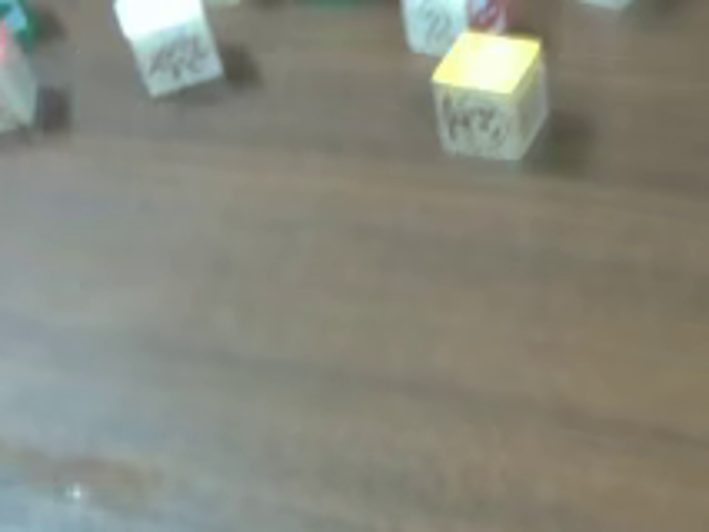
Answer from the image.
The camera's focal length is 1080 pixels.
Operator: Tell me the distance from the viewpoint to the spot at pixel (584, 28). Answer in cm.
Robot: 43.1 centimeters
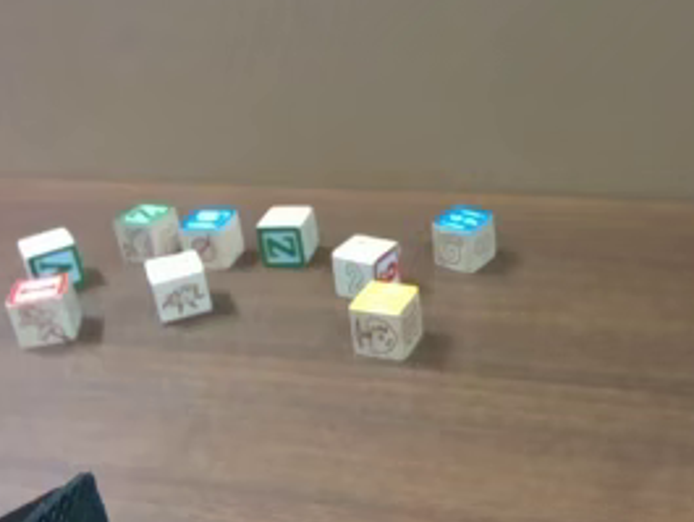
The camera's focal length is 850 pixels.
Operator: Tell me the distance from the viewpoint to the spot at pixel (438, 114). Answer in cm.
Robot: 63.4 centimeters
